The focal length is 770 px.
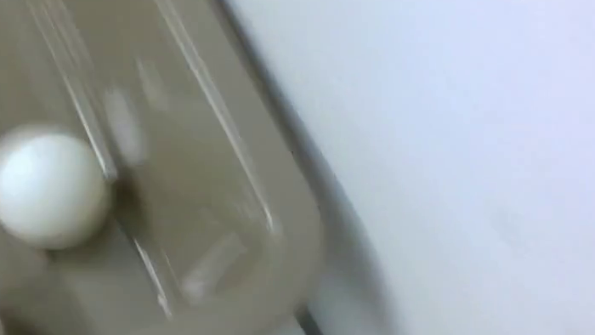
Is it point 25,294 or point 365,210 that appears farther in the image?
point 25,294

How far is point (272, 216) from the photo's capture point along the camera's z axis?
190 millimetres

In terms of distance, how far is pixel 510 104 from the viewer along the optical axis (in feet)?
0.45

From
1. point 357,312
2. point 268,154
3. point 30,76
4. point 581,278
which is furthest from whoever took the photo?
point 30,76

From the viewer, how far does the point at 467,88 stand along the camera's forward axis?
0.470 ft

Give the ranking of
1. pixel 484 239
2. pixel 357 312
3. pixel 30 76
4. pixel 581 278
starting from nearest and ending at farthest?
pixel 581 278 → pixel 484 239 → pixel 357 312 → pixel 30 76

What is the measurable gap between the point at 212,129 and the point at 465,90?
0.265 ft

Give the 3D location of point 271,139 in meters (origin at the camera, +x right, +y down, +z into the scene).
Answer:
(-0.007, -0.007, 0.197)

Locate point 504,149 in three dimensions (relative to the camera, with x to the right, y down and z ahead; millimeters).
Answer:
(37, -3, 143)

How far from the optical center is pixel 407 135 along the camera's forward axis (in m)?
0.17

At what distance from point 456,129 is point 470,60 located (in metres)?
0.02

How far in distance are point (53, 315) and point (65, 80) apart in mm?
98

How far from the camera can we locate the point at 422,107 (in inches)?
6.24

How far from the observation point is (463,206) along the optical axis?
162 mm

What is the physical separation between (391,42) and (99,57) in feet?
0.55

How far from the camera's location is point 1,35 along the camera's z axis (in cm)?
31.1

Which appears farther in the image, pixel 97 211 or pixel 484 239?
pixel 97 211

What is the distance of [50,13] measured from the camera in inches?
12.40

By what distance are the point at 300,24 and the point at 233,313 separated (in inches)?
2.77

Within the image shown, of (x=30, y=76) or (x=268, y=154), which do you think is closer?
(x=268, y=154)

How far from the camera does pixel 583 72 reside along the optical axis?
0.12m

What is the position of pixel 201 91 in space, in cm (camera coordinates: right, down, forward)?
(-2.5, -2.0, 20.3)

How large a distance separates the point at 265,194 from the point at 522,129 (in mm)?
73
